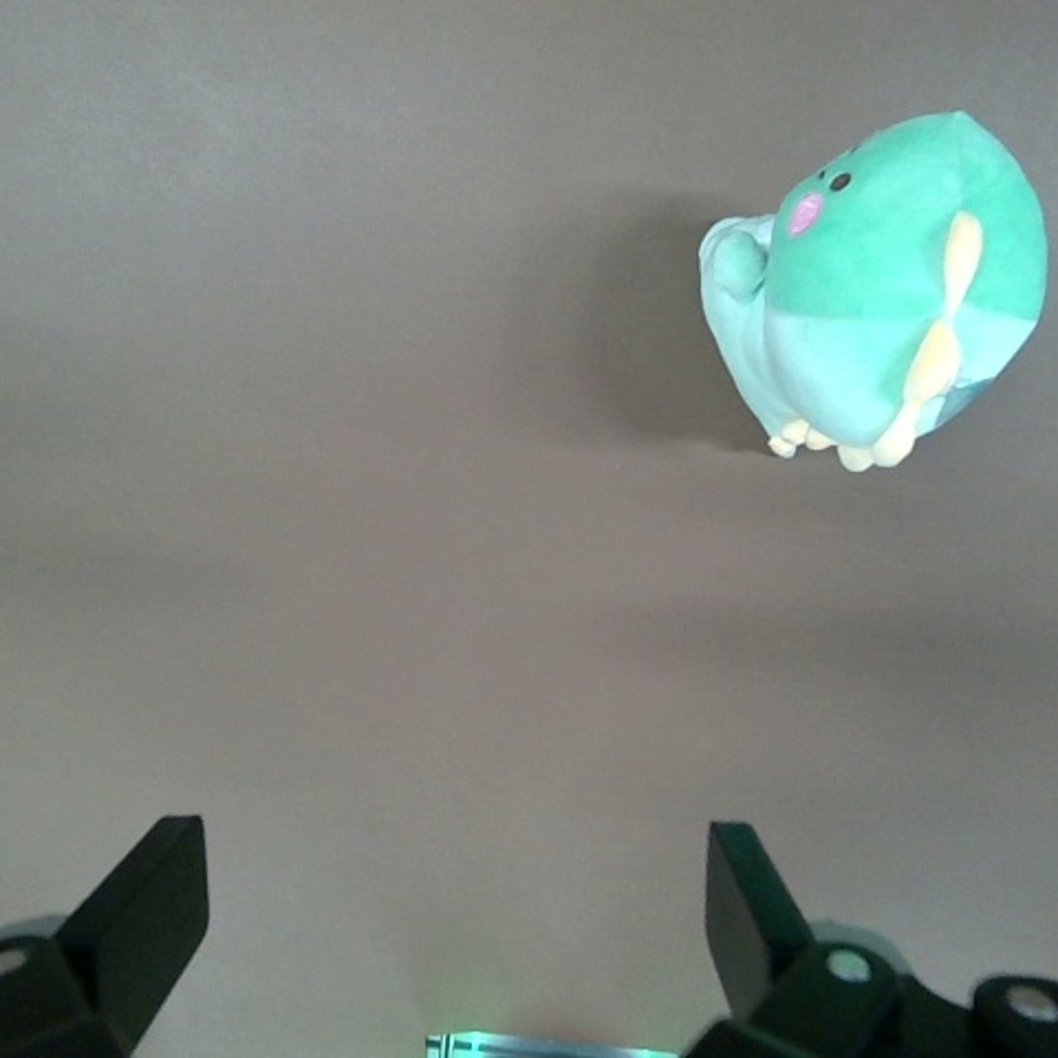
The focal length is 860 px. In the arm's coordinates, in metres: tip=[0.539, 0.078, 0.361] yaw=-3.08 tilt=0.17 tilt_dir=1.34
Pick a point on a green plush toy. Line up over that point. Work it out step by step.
Green plush toy: pixel (865, 309)
Where the gripper would land: (526, 466)
Gap right in the picture ≈ 0.131 m
Gap up in the picture ≈ 0.095 m
Picture right, in the arm's axes = (cos(yaw), sin(yaw)) = (cos(-3.08), sin(-3.08)) = (-0.998, -0.062)
Picture up, in the arm's axes = (-sin(yaw), cos(yaw)) = (0.062, -0.998)
Move = gap right · picture right + gap up · picture up = 0.131 · (-0.998, -0.062) + 0.095 · (0.062, -0.998) = (-0.125, -0.103) m
Goal = tip + move = (0.539, 0.078) + (-0.125, -0.103) = (0.414, -0.025) m
Distance to move = √((-0.125)² + (-0.103)²) = 0.162 m
Already lined up (within 0.02 m)? 0.162 ≥ 0.02, so no
